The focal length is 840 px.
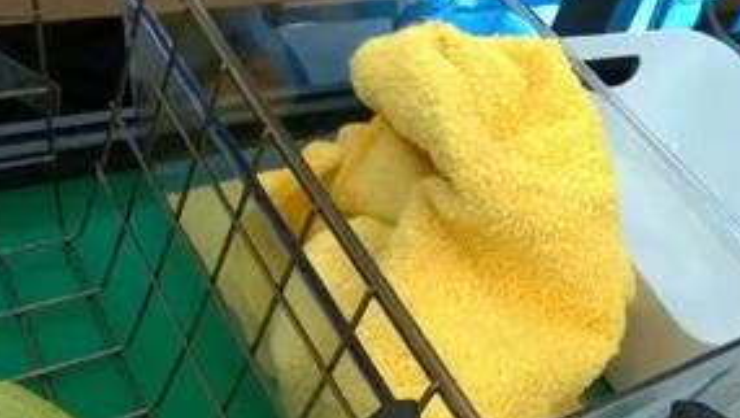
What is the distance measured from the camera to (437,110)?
27.2 centimetres

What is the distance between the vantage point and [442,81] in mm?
283

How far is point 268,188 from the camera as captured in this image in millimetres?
325

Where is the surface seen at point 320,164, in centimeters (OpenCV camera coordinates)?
(-1.8, -1.6, 32.6)

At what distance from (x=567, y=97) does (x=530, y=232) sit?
0.238ft

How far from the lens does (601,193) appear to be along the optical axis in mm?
275

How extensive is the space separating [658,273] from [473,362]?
0.11m

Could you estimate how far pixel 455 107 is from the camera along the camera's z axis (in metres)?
0.27

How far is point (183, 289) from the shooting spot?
0.34m

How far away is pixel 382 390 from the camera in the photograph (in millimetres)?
199

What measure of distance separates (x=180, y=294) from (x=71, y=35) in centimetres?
18.2

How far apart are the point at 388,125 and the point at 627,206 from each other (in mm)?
114

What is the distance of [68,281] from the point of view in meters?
0.33

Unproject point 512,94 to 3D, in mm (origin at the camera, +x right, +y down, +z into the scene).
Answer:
(54, -43, 319)

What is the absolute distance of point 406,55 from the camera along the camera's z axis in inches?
11.78

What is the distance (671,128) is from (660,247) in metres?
0.13

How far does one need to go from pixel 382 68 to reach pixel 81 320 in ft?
0.47

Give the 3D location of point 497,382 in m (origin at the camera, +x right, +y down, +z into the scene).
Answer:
(0.038, 0.051, 0.241)
